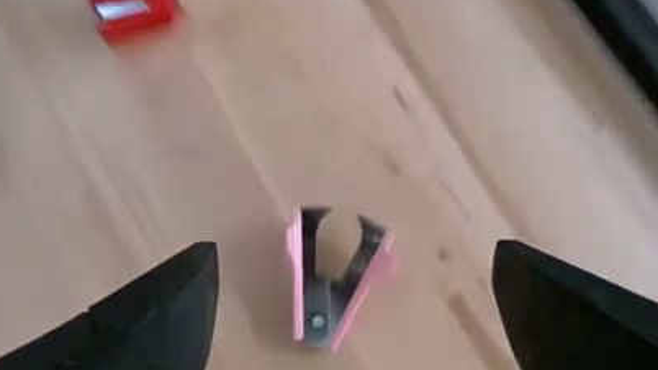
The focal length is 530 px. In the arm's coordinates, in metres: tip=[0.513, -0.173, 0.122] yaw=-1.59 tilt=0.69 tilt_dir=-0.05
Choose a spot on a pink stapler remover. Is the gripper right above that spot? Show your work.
Pink stapler remover: at (336, 274)
Spot straight below the gripper: (330, 307)
Offset right in the picture ≈ 0.002 m
Offset up in the picture ≈ 0.014 m
Picture right, in the arm's axes = (cos(yaw), sin(yaw)) = (cos(-1.59), sin(-1.59)) = (-0.019, -1.000)
Picture up, in the arm's axes = (-sin(yaw), cos(yaw)) = (1.000, -0.019)
Move = offset right × picture right + offset up × picture up = 0.002 × (-0.019, -1.000) + 0.014 × (1.000, -0.019) = (0.014, -0.002) m
Target = tip + move = (0.513, -0.173) + (0.014, -0.002) = (0.527, -0.175) m
Distance to move = √(0.014² + (-0.002)²) = 0.014 m
Lined up (within 0.02 m)? 0.014 < 0.02, so yes
